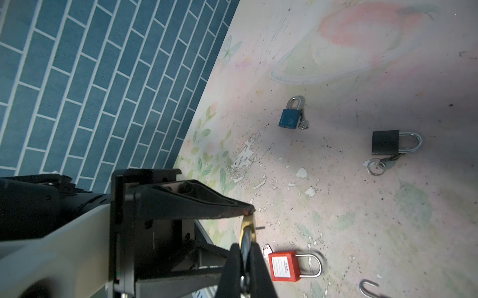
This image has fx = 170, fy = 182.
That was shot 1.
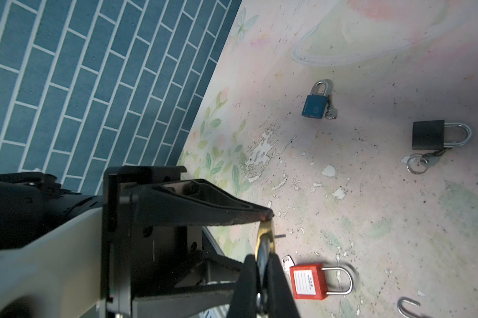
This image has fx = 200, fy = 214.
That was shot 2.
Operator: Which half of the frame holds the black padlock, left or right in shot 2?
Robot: Right
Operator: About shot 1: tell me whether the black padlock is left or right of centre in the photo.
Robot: Right
